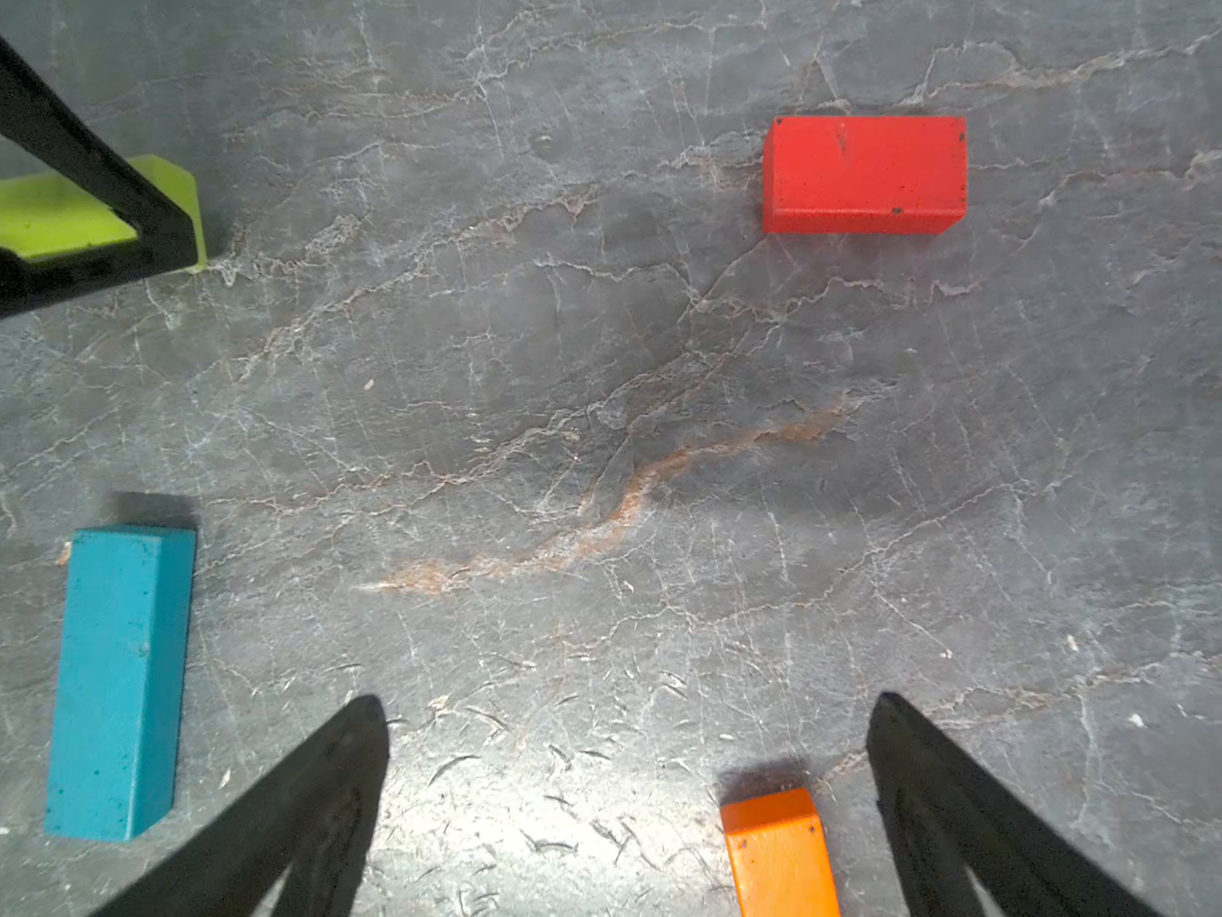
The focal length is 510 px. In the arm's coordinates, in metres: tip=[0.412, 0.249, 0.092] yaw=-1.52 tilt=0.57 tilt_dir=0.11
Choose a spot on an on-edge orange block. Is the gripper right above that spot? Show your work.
On-edge orange block: at (771, 826)
Spot straight below the gripper: (640, 631)
Error right in the picture ≈ 0.039 m
Error up in the picture ≈ -0.051 m
Picture right, in the arm's axes = (cos(yaw), sin(yaw)) = (cos(-1.52), sin(-1.52)) = (0.051, -0.999)
Picture up, in the arm's axes = (-sin(yaw), cos(yaw)) = (0.999, 0.051)
Move = error right * picture right + error up * picture up = 0.039 * (0.051, -0.999) + (-0.051) * (0.999, 0.051) = (-0.049, -0.042) m
Goal = tip + move = (0.412, 0.249) + (-0.049, -0.042) = (0.363, 0.207) m
Distance to move = sqrt((-0.049)^2 + (-0.042)^2) = 0.065 m
Lined up (within 0.02 m)? 0.065 >= 0.02, so no
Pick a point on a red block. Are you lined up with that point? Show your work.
Red block: at (852, 173)
Spot straight below the gripper: (640, 631)
Error right in the picture ≈ 0.067 m
Error up in the picture ≈ 0.137 m
Picture right, in the arm's axes = (cos(yaw), sin(yaw)) = (cos(-1.52), sin(-1.52)) = (0.051, -0.999)
Picture up, in the arm's axes = (-sin(yaw), cos(yaw)) = (0.999, 0.051)
Move = error right * picture right + error up * picture up = 0.067 * (0.051, -0.999) + 0.137 * (0.999, 0.051) = (0.140, -0.060) m
Goal = tip + move = (0.412, 0.249) + (0.140, -0.060) = (0.552, 0.189) m
Distance to move = sqrt(0.140^2 + (-0.060)^2) = 0.152 m
Lined up (within 0.02 m)? 0.152 >= 0.02, so no
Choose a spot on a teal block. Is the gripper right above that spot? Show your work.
Teal block: at (130, 578)
Spot straight below the gripper: (640, 631)
Error right in the picture ≈ -0.163 m
Error up in the picture ≈ 0.016 m
Picture right, in the arm's axes = (cos(yaw), sin(yaw)) = (cos(-1.52), sin(-1.52)) = (0.051, -0.999)
Picture up, in the arm's axes = (-sin(yaw), cos(yaw)) = (0.999, 0.051)
Move = error right * picture right + error up * picture up = -0.163 * (0.051, -0.999) + 0.016 * (0.999, 0.051) = (0.008, 0.164) m
Goal = tip + move = (0.412, 0.249) + (0.008, 0.164) = (0.420, 0.413) m
Distance to move = sqrt(0.008^2 + 0.164^2) = 0.164 m
Lined up (within 0.02 m)? 0.164 >= 0.02, so no
